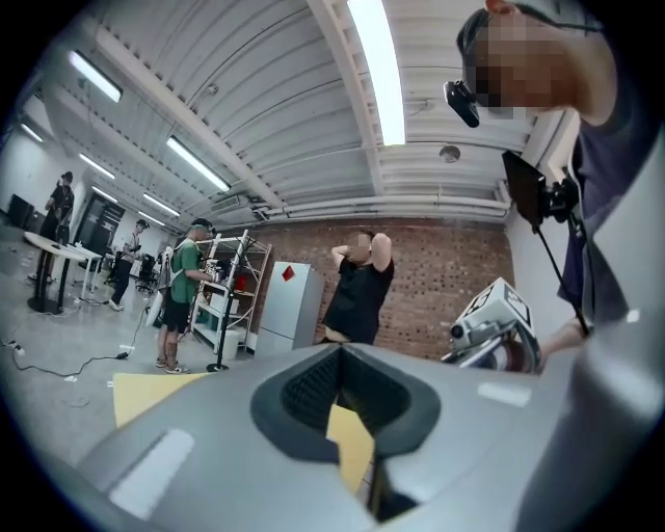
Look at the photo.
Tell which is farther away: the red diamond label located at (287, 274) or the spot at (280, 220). The spot at (280, 220), I'd say.
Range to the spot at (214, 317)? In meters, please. It's roughly 2.341m from the lens.
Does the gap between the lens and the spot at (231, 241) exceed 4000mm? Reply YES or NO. NO.
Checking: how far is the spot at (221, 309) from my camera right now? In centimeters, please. It's 201.1cm away.
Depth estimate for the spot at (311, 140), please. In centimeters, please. I'd estimate 160.7cm.
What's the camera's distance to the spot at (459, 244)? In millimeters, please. Its depth is about 1795mm.
